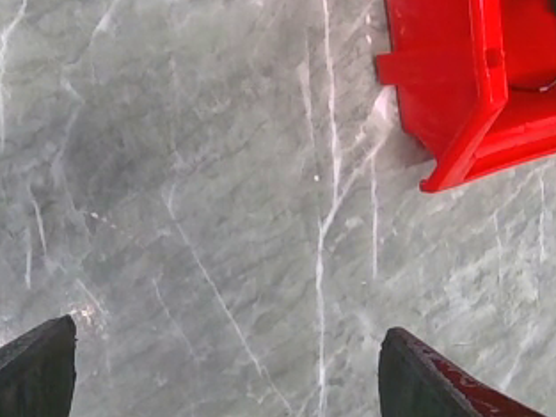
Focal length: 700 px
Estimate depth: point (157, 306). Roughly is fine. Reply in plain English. Looks like 0.30m.
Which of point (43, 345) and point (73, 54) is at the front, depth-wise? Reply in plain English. point (43, 345)
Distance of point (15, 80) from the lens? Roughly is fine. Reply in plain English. I'd estimate 0.27m.
